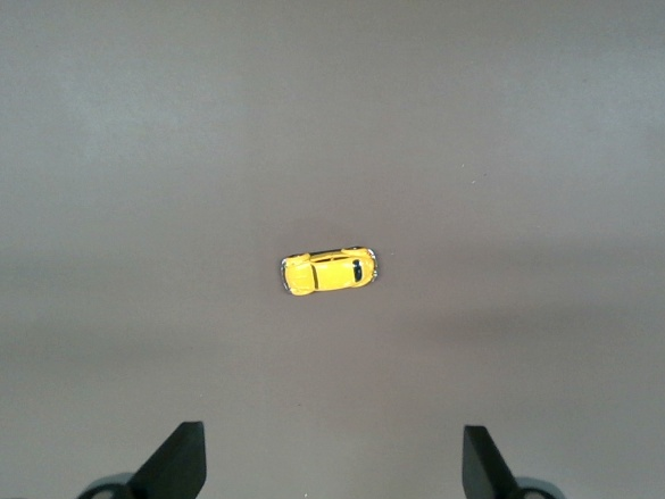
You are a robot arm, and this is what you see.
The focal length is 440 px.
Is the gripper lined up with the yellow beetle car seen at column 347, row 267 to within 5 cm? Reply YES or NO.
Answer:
YES.
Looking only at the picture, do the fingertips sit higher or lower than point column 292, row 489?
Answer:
The fingertips are higher in the picture.
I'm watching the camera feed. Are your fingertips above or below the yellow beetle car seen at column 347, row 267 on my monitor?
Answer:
In the photo, the fingertips are below the yellow beetle car seen at column 347, row 267.
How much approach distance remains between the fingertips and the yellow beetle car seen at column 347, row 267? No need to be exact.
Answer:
About 14 in, forward only.
